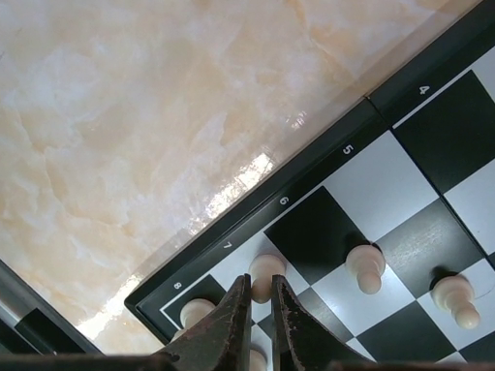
Question: Is a small rightward camera yaw a good way to centre the board at (449, 170)?
Answer: yes

Question: Could the gripper sweep through the whole right half of the photo and hit the white pawn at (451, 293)?
Answer: yes

Question: Which direction, right or left, would the white pawn travel in this view if relocated farther from the gripper on the same side?
Answer: right

